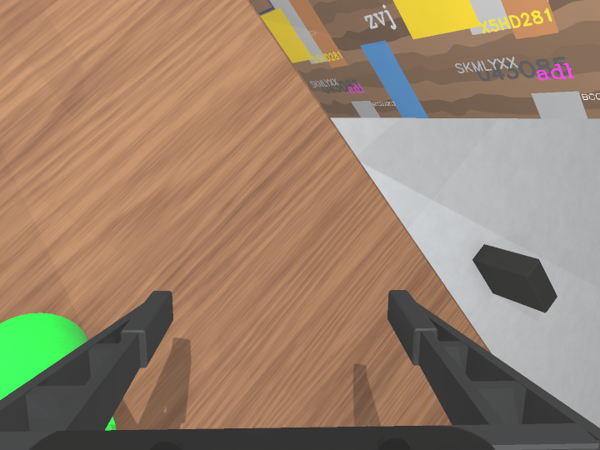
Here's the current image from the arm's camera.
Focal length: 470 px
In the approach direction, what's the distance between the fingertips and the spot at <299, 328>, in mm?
79 mm.
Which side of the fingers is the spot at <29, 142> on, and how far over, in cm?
9.0 cm left.
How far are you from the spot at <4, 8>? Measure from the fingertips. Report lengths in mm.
136 mm.
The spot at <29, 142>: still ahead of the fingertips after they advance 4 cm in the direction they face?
No.
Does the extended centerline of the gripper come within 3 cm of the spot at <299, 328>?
No.
